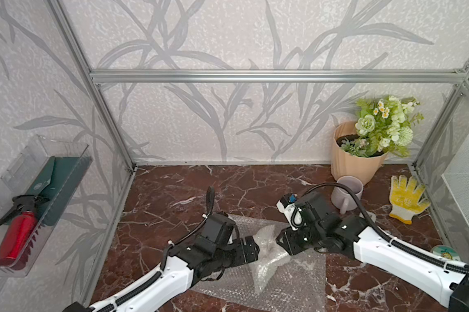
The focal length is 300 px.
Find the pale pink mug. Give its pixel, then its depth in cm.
(341, 198), 103.4 cm
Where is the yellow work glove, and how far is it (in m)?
(404, 199), 1.113 m
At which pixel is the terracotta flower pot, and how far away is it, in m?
(344, 163), 1.051 m
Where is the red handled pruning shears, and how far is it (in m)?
(13, 247), 0.577 m
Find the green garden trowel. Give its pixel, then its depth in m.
(66, 174), 0.698 m
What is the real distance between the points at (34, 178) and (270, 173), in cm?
75.1
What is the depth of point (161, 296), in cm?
52.1
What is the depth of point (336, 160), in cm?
108.0
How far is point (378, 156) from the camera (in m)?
1.01
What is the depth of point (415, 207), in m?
1.09
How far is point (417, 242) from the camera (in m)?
1.00
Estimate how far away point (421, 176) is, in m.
1.25
